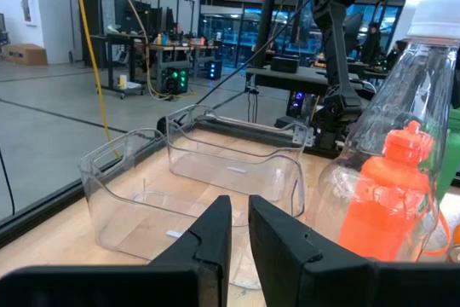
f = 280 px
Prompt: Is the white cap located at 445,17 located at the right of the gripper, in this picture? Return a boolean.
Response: true

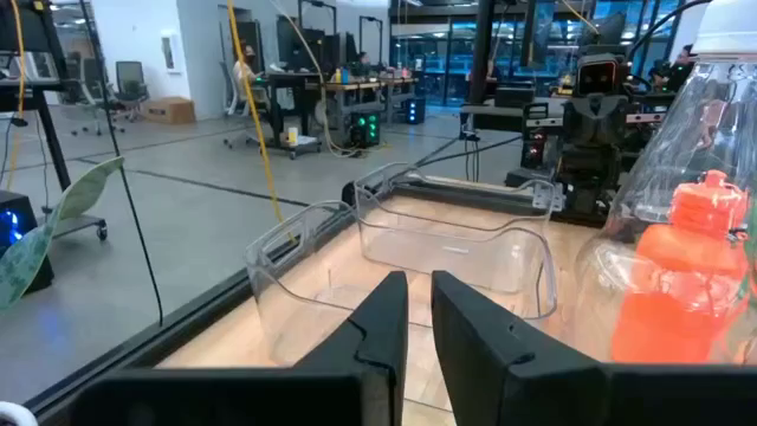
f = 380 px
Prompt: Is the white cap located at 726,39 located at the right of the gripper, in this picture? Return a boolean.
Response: true

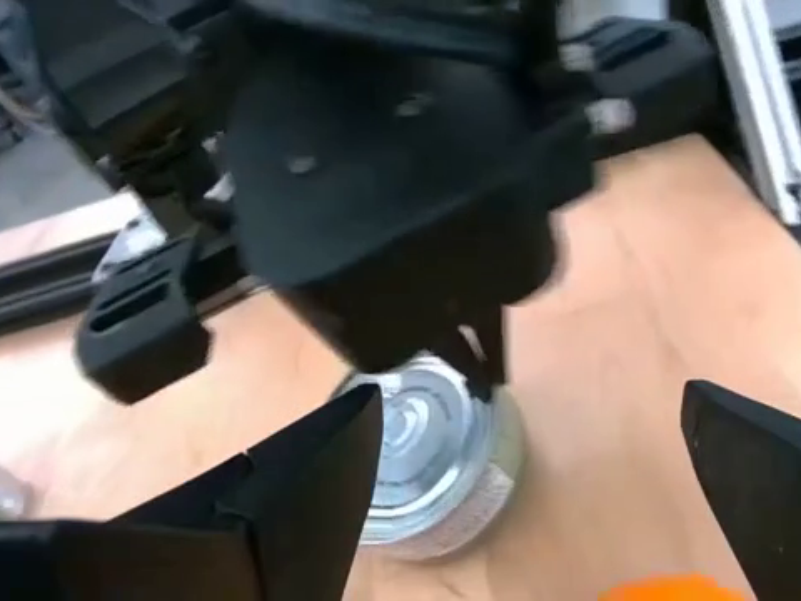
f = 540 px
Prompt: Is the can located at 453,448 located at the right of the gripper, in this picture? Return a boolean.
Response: false

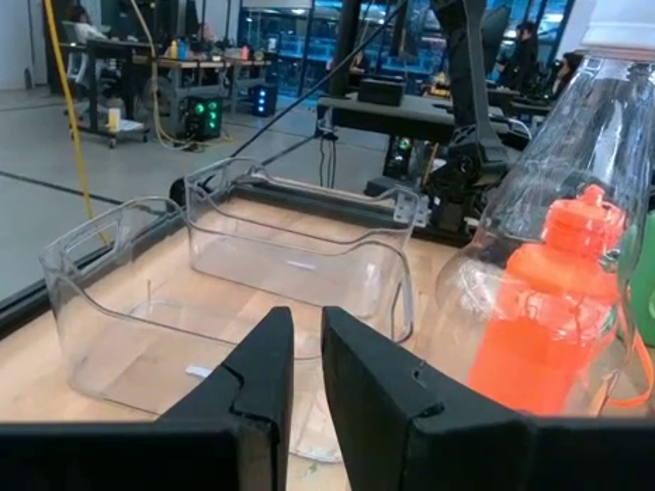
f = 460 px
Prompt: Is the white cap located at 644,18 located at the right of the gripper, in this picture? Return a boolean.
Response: true

